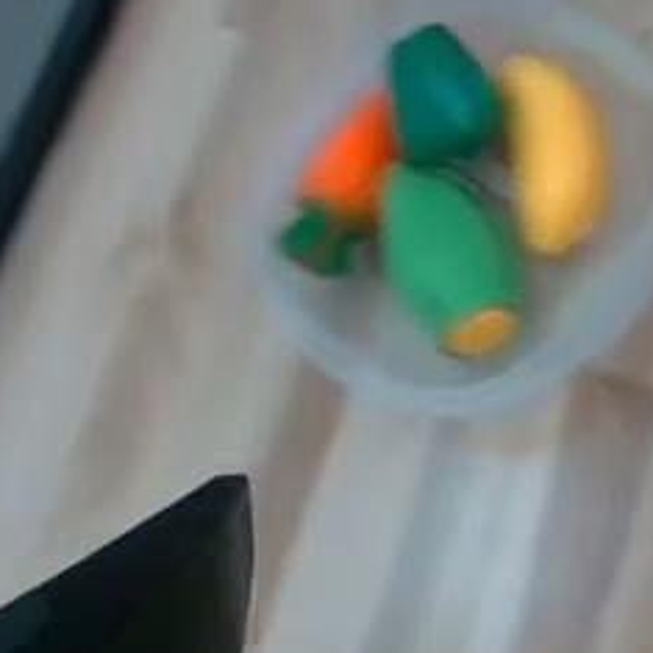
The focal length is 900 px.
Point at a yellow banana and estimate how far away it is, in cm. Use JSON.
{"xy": [551, 120], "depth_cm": 36.7}
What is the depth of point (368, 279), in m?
0.411
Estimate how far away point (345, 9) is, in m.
0.470
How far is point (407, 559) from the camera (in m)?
0.370
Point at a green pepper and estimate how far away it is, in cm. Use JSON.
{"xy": [445, 95], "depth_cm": 36.6}
